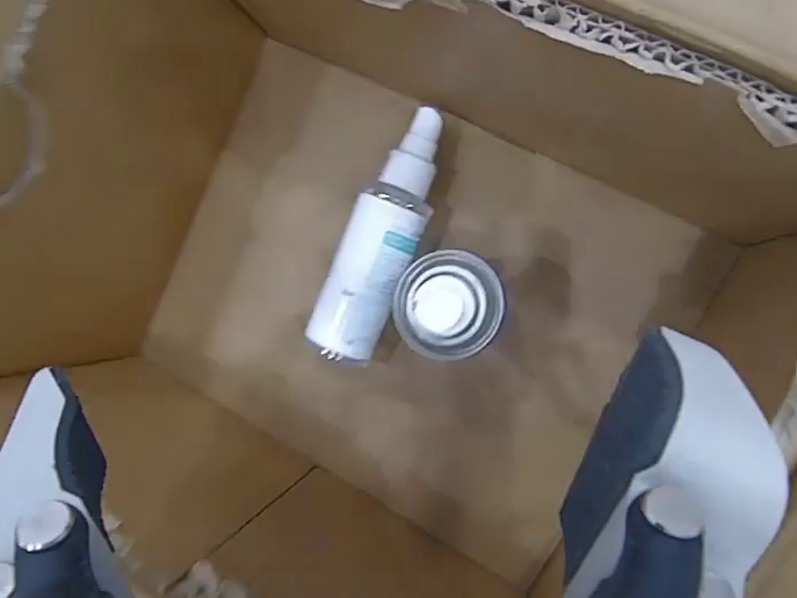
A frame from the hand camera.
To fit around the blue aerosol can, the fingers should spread 5.6 cm.
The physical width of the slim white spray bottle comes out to 4.0 cm.
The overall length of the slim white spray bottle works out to 14.5 cm.
